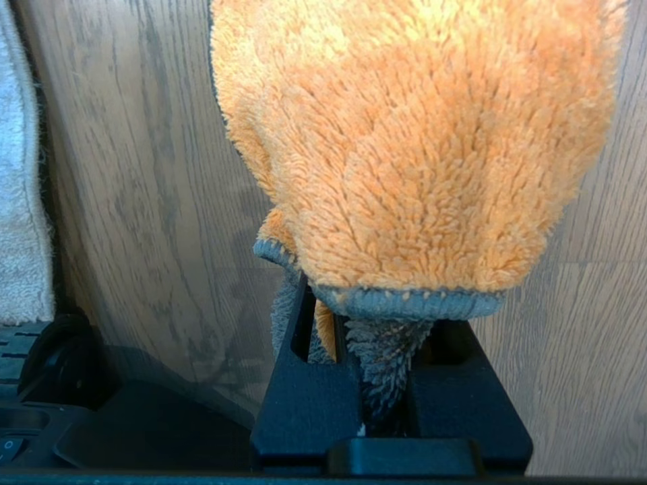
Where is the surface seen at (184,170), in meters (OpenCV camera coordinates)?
(-0.144, -0.075, 0.449)

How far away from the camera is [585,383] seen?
0.534 meters

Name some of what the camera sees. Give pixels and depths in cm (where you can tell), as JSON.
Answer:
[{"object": "cloth", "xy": [417, 141]}, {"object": "ridged black wheel", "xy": [5, 360], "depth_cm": 42.6}]

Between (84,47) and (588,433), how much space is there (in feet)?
2.426

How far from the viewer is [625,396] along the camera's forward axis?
53.7 centimetres

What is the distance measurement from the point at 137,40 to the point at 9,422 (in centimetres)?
36.9

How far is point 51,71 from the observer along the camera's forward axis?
16.47 inches

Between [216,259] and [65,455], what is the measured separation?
0.224 metres

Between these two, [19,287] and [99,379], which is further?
[99,379]

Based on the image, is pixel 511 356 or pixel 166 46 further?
pixel 511 356

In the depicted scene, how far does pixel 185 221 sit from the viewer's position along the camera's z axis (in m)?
0.470

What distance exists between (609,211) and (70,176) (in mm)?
569

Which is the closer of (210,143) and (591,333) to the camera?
(210,143)

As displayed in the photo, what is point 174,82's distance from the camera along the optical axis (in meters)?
0.417

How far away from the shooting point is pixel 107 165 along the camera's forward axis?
1.478ft

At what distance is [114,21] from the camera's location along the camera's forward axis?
1.311ft

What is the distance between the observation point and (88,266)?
0.496 metres

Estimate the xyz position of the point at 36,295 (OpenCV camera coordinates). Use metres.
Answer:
(-0.310, 0.057, 0.468)
